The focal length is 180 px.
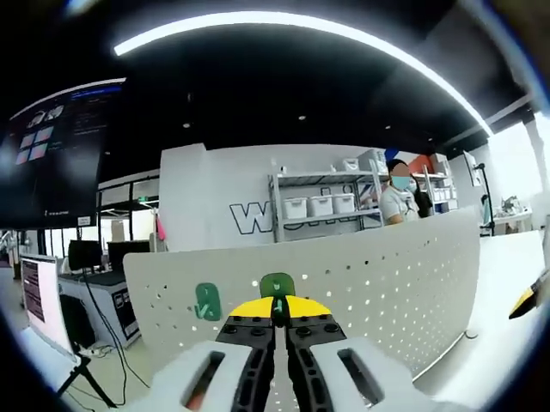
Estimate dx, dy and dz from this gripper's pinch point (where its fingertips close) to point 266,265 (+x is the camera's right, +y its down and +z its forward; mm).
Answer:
(-8, 4, 52)

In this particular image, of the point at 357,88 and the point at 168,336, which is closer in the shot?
the point at 168,336

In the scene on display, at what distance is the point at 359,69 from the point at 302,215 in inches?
76.75

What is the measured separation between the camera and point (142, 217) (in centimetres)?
287.2

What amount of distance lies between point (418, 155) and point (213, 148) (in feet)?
15.47

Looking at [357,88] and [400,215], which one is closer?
[400,215]

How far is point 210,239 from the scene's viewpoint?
2.51 m

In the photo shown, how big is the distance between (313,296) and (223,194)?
2.67 m

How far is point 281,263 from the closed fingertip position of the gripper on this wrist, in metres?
0.06

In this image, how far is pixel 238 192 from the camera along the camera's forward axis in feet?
8.96

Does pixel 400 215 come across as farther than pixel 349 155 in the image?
No

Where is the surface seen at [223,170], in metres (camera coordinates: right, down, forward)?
(-0.858, -0.645, 2.749)

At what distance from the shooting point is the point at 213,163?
2.74 meters

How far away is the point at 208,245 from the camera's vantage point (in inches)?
96.92

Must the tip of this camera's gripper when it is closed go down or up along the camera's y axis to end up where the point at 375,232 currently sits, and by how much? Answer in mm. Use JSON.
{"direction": "up", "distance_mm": 25}

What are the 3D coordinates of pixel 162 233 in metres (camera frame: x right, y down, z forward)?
(-1.526, 0.305, 2.077)

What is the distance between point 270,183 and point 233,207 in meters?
0.67

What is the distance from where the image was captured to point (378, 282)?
0.19 meters

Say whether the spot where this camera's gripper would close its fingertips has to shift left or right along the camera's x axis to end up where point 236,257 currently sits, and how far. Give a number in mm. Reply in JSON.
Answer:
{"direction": "left", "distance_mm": 38}

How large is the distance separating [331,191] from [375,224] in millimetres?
939

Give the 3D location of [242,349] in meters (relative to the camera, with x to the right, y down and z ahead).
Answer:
(-0.012, 0.049, 0.050)

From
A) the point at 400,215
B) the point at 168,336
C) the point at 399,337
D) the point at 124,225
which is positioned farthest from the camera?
the point at 124,225

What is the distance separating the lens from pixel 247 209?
272.3 centimetres

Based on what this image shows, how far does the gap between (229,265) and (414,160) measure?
4834mm

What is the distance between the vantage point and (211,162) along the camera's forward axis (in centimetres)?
273.9

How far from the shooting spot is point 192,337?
0.510 ft

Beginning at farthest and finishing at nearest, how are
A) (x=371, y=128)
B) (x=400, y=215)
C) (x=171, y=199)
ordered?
(x=371, y=128), (x=171, y=199), (x=400, y=215)
